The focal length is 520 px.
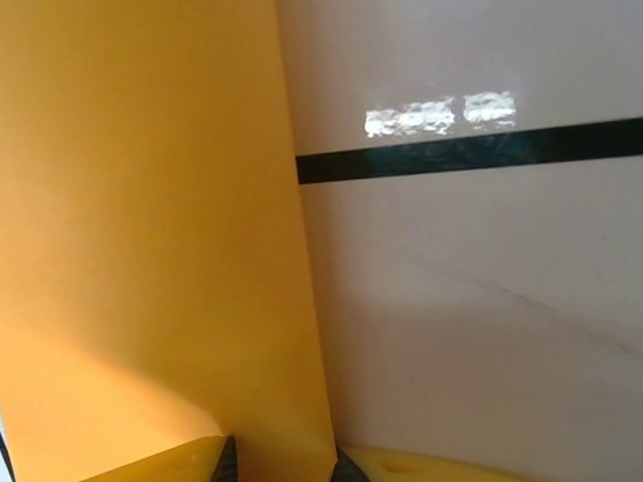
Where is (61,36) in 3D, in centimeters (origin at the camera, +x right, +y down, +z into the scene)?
(-4.0, -3.1, 7.8)

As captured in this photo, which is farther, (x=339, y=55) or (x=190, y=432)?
(x=190, y=432)

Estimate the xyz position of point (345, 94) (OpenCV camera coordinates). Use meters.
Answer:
(0.003, -0.017, 0.064)

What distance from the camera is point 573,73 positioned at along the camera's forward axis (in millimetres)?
54

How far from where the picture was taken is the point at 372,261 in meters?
0.069

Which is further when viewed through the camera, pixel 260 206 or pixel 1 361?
pixel 1 361

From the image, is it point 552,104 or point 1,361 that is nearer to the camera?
point 552,104

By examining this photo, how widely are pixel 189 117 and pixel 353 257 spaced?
3.2 centimetres

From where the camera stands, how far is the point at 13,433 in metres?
0.125

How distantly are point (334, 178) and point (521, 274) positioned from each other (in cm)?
2.5

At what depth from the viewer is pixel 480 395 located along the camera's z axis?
2.71 inches

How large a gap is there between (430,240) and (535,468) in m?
0.034

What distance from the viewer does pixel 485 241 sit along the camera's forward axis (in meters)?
0.063

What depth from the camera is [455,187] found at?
62 millimetres

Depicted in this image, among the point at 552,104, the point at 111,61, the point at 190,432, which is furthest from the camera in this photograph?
the point at 190,432

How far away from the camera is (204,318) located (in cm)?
8.9

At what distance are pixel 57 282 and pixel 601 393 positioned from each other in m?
0.093

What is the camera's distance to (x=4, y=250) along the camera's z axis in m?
0.101

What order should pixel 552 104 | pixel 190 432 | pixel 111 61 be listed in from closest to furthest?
pixel 552 104, pixel 111 61, pixel 190 432

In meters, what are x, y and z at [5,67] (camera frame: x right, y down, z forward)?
(-0.053, -0.029, 0.084)

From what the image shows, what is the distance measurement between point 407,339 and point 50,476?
11.0 cm

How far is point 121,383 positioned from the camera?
10.3cm

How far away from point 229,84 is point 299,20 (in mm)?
15
